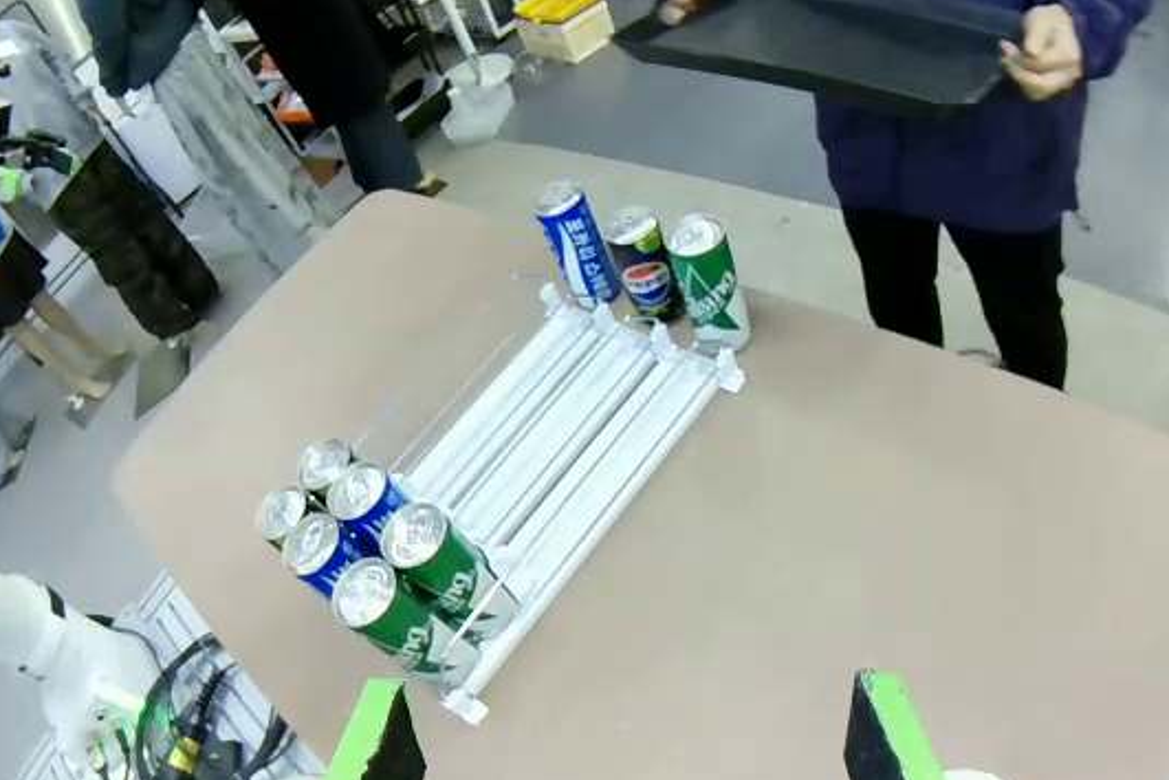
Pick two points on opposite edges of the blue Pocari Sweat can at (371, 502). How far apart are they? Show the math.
True size ≈ 4.6 cm
Edge pixels: (347, 526), (392, 483)
Size in pixels = √((392 − 347)² + (526 − 483)²) = 62 px
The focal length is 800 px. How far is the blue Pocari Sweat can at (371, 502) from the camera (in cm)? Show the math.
Depth = focal length × true size ÷ size in pixels = 800 × 4.6 ÷ 62 = 59.4 cm
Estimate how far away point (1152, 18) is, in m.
2.40
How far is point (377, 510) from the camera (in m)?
0.57
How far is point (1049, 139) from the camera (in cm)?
79.3
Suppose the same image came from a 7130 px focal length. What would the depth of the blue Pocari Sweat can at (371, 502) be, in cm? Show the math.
Depth = focal length × true size ÷ size in pixels = 7130 × 4.6 ÷ 62 = 529.0 cm
